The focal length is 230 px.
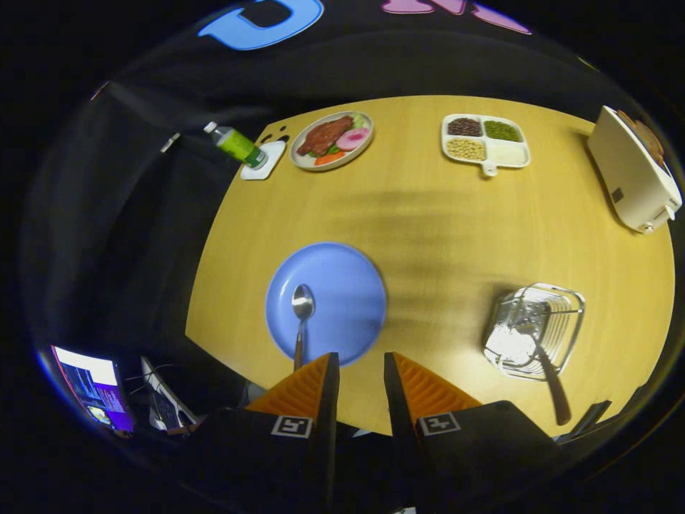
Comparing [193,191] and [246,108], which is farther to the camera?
[193,191]

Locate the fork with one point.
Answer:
[545,363]

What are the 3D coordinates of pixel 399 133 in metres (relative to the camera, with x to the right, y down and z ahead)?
(0.112, -0.301, 0.418)

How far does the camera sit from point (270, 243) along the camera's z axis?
1.505 ft

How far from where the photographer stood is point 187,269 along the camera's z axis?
0.846 meters

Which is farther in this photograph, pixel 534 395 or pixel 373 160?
pixel 373 160

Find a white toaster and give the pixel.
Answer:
[634, 171]

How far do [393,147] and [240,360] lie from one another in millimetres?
582

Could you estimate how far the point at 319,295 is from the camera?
36.5cm

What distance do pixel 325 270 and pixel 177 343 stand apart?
2.977 feet

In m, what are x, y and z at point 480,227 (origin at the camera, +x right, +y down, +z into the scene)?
(0.195, -0.051, 0.289)

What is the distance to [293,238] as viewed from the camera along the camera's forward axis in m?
0.437

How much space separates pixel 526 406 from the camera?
171mm

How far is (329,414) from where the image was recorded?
74 millimetres

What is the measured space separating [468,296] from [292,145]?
529mm

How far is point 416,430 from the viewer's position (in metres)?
0.057

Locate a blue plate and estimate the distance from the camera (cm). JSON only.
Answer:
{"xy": [346, 285], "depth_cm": 34.7}

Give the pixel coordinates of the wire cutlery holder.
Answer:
(534,328)

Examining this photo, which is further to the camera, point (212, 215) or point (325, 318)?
point (212, 215)

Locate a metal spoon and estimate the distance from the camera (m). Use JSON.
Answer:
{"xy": [301, 313], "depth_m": 0.361}

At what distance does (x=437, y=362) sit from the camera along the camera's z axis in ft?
0.846

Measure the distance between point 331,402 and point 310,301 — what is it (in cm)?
28.2

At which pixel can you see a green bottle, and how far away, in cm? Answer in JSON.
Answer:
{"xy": [236, 144], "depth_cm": 48.2}
